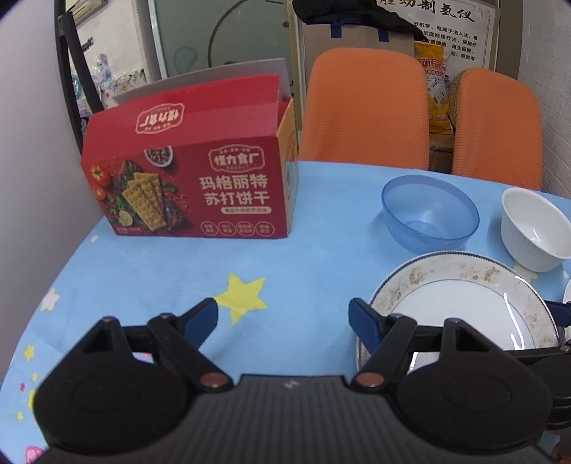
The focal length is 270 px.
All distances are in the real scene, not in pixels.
Pixel (x=336, y=352) and pixel (x=106, y=157) sit about 0.280 meters from each other.
Pixel (x=336, y=352) has a depth from the camera of 0.179 meters.
In this image, the depth of pixel (x=106, y=157) is roughly 0.213 meters.
The distance from the camera to pixel (x=294, y=351) is 0.182 meters.
From pixel (x=293, y=54) to pixel (x=309, y=240) it is 1.104 meters.
Pixel (x=464, y=129) lies at roughly 0.631 meters from the camera.
Between pixel (x=293, y=54) and pixel (x=309, y=240), the object deeper in the scene is pixel (x=293, y=54).
